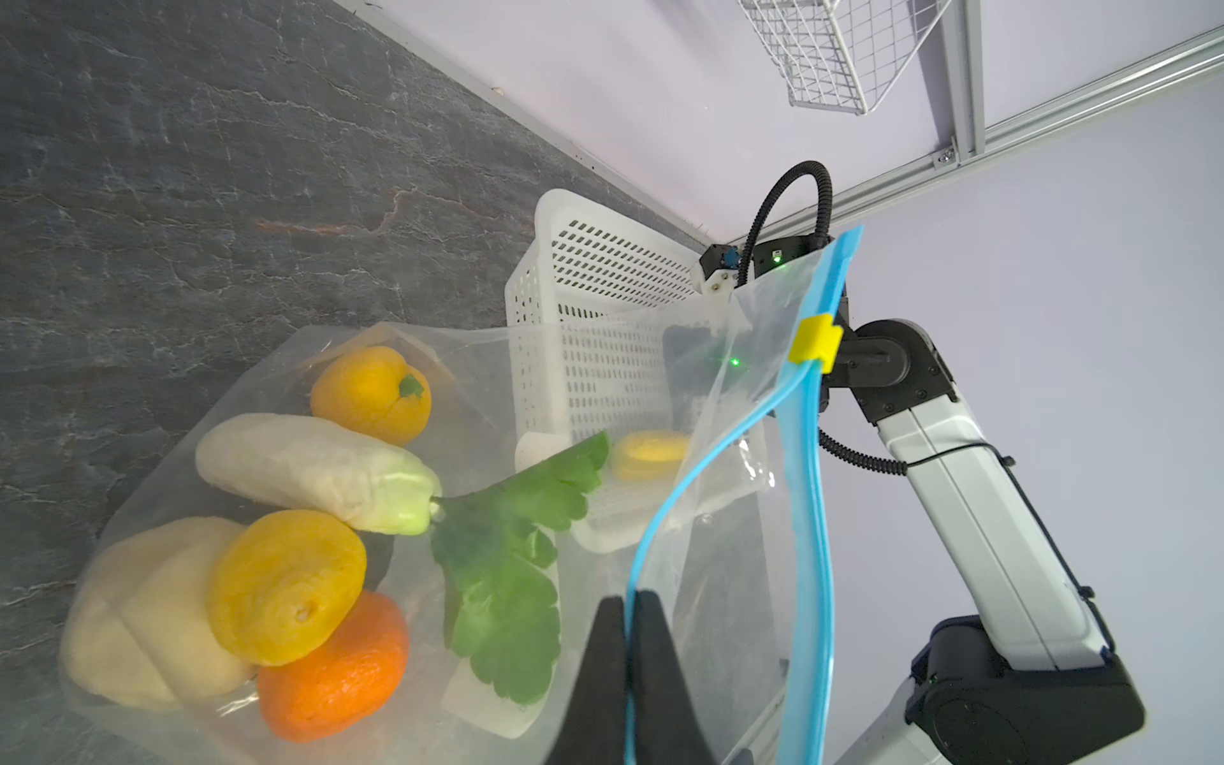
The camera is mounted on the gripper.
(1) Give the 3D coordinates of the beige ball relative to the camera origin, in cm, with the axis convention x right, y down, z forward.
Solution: (-18.0, 8.5, 16.3)
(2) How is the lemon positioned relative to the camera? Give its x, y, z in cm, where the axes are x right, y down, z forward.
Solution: (-12.6, 7.5, 16.2)
